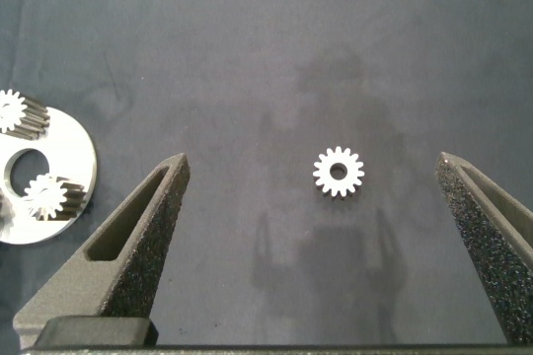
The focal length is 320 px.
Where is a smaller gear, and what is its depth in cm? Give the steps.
Pixel: (339, 162)
Endpoints: (321, 187), (357, 155)
Size in the image = √((357 - 321)² + (187 - 155)²) = 48 px
True size ≈ 4.1 cm
Distance = focal length · true size / size in the image = 320 · 4.1 / 48 = 27.3 cm
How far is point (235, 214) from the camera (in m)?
0.30
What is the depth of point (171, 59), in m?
0.33
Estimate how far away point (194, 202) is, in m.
0.30
